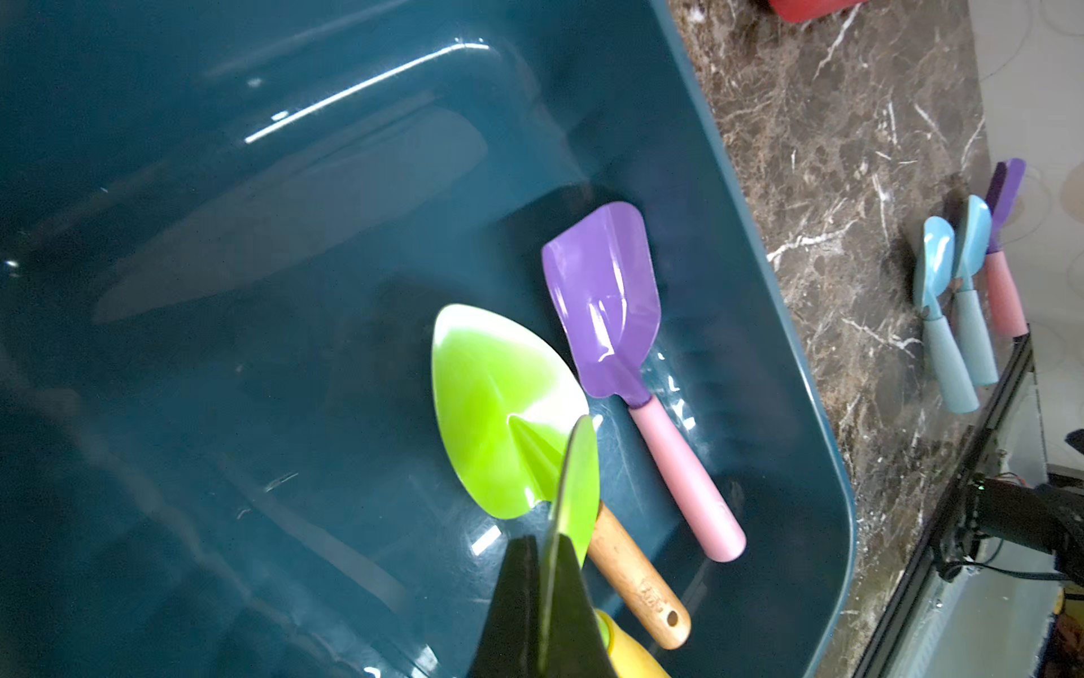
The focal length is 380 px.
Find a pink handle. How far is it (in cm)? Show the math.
Pixel: (698, 498)
Endpoints: (644, 405), (734, 559)
Size in the image = √((734 - 644)² + (559 - 405)²) = 178 px
Actual size ≈ 10.1 cm
Distance from the camera = focal length · actual size / size in the image = 380 · 10.1 / 178 = 21.6 cm
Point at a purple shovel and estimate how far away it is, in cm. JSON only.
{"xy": [596, 260], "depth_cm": 18.7}
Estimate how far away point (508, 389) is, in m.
0.170
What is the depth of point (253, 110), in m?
0.130
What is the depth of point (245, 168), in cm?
13.5
